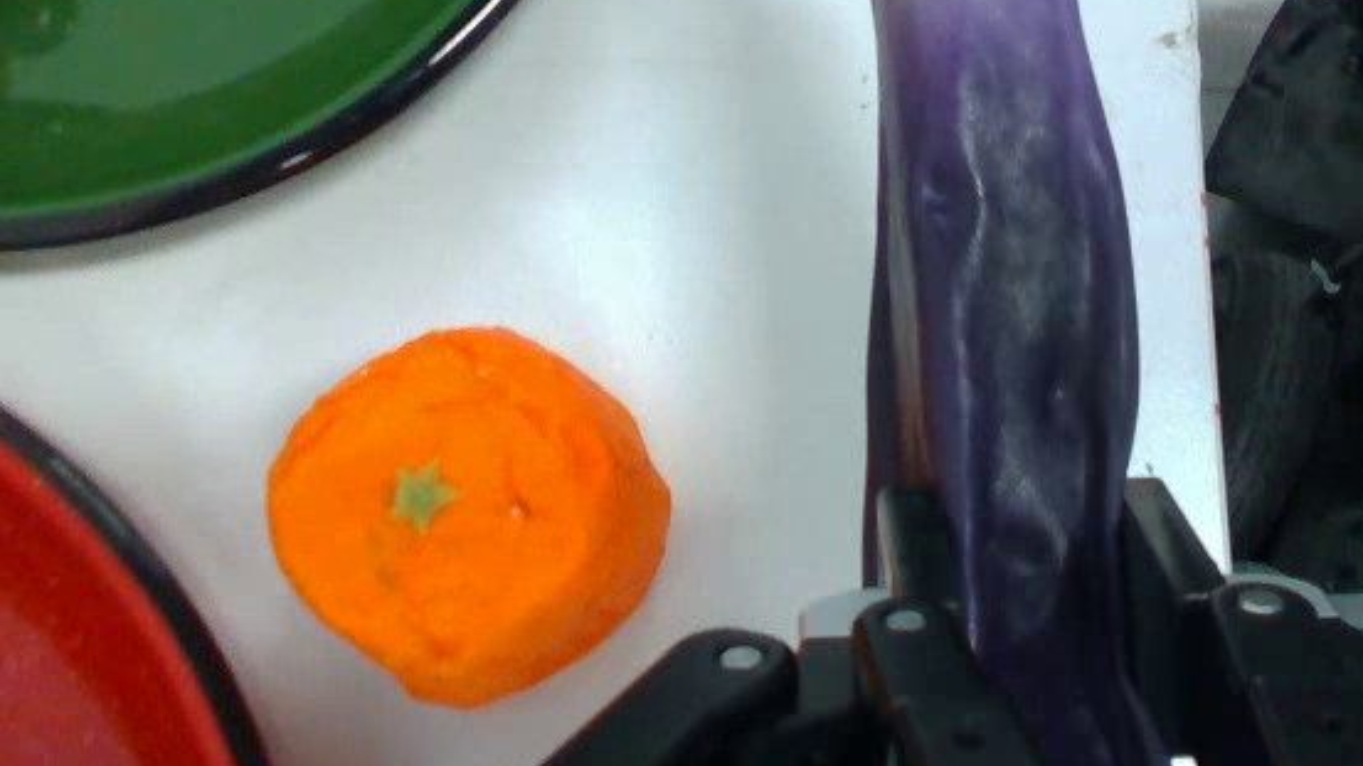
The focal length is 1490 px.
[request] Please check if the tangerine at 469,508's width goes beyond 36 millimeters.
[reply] yes
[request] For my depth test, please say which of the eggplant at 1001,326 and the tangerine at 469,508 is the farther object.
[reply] tangerine
